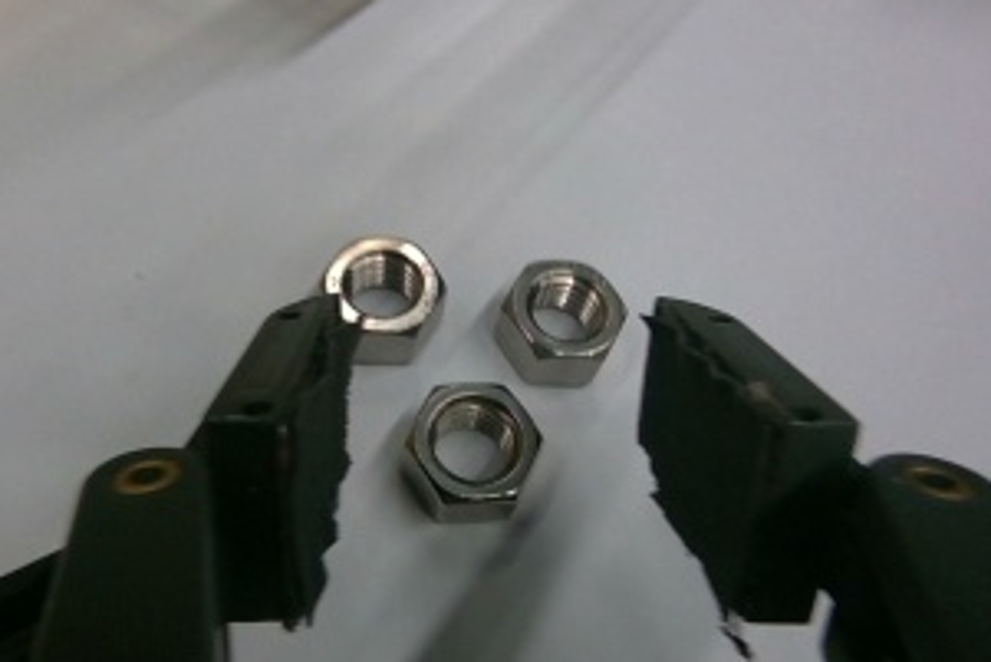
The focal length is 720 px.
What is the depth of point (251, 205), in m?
0.151
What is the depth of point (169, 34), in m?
0.174
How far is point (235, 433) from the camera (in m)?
0.072
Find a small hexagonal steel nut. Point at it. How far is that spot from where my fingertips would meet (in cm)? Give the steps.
Where the fingertips would meet: at (492, 377), depth: about 11.4 cm
Small hexagonal steel nut: at (554, 360), depth: about 12.7 cm
Forward = object depth - fingertip depth = 12.7 - 11.4 = 1.3 cm
Right of the fingertips: about 1.2 cm
Down from the fingertips: about -0.2 cm
Straight-line distance = sqrt(forward^2 + right^2 + down^2) = sqrt(1.3^2 + 1.2^2 + (-0.2)^2) = 1.8 cm
